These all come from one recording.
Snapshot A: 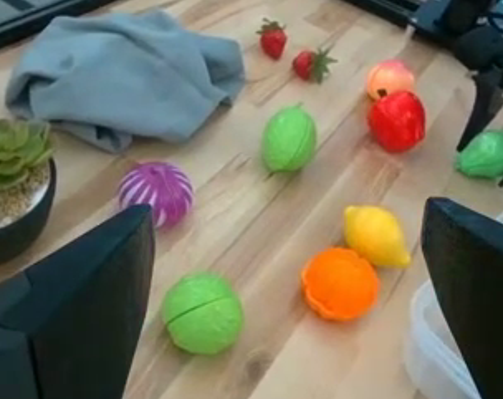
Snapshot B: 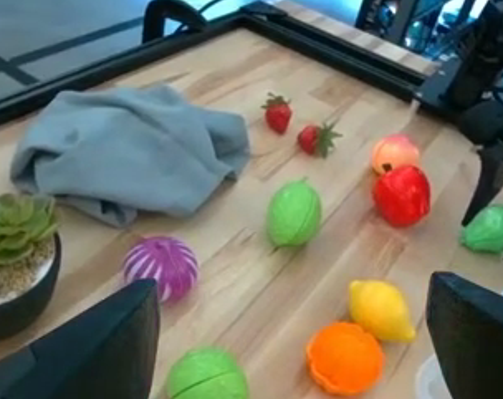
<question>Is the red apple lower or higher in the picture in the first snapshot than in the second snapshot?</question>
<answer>Higher.</answer>
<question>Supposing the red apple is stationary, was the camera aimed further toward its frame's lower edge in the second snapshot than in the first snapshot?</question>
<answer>No.</answer>
